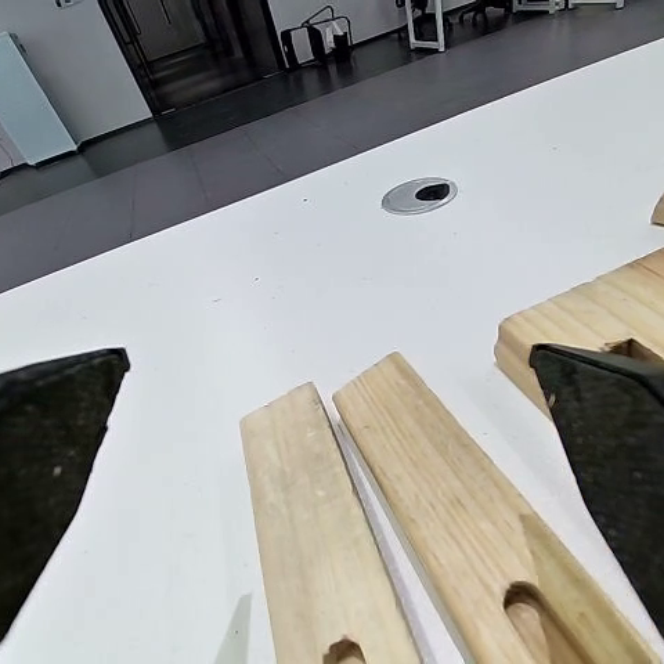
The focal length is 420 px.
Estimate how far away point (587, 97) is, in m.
0.437
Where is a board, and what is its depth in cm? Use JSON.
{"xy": [335, 609], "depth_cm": 12.3}
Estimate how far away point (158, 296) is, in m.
0.352
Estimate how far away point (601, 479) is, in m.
0.074
